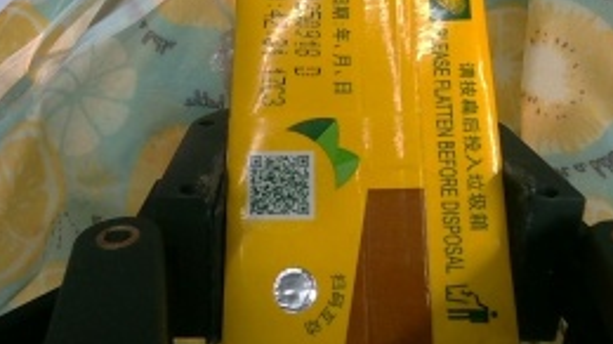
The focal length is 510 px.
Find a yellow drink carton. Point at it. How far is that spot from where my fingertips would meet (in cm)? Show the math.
Where the fingertips would meet: pixel (346, 147), depth ≈ 11.2 cm
Yellow drink carton: pixel (368, 163), depth ≈ 8.0 cm
Ahead = object depth - fingertip depth = 8.0 - 11.2 = -3.2 cm
Right of the fingertips ≈ 0.0 cm
Down from the fingertips ≈ 0.1 cm
Distance = √(ahead² + right² + down²) = √((-3.2)² + 0.0² + 0.1²) = 3.2 cm
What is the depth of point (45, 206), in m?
0.157
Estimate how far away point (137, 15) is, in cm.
17.4
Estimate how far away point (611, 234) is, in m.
0.069
